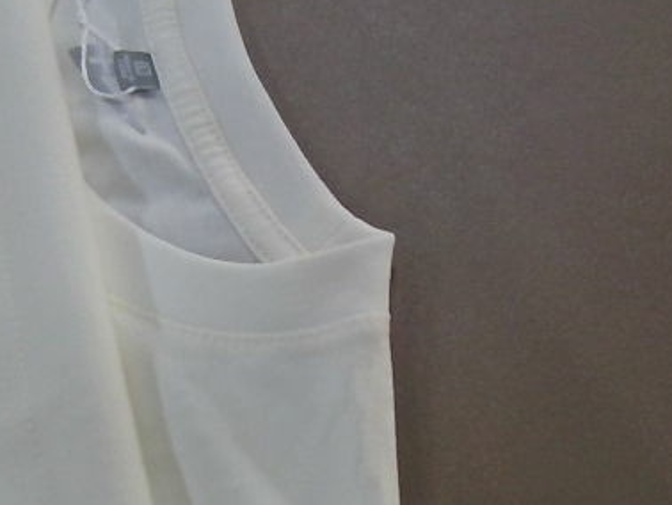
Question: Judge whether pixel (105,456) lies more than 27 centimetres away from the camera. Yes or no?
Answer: No.

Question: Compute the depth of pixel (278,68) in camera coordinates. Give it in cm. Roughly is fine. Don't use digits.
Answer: Twenty-six centimetres.

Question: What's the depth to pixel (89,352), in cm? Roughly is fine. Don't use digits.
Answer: Twenty-two centimetres.

